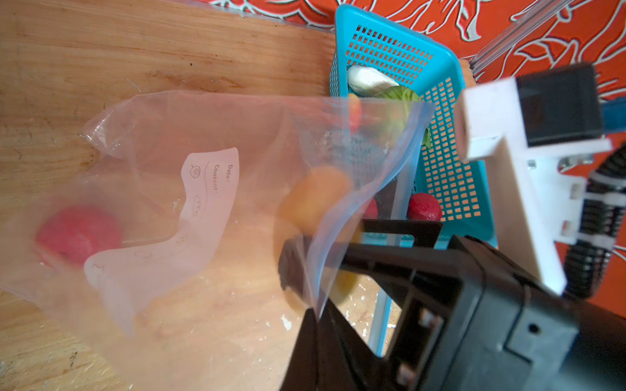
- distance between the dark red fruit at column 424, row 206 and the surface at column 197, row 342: 36.3cm
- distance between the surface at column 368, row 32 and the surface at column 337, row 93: 13.4cm
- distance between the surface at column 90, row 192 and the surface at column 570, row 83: 40.1cm
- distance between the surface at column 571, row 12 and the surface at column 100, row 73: 93.5cm
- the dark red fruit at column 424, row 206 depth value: 37.5cm
